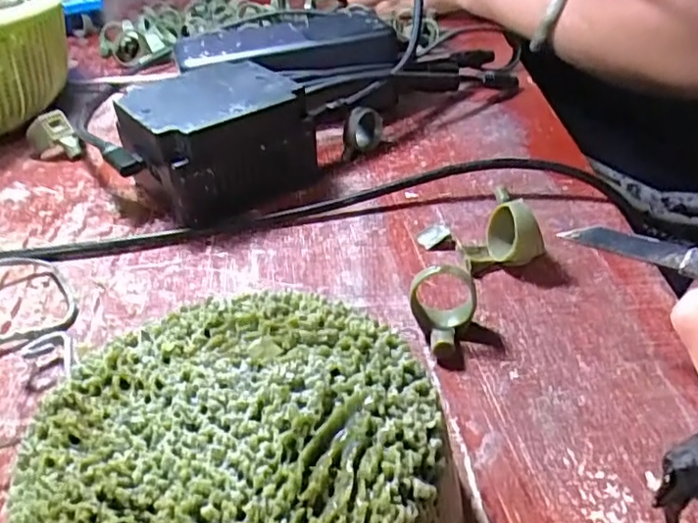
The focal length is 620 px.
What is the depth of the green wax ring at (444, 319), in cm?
22.0
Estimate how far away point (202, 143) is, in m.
0.29
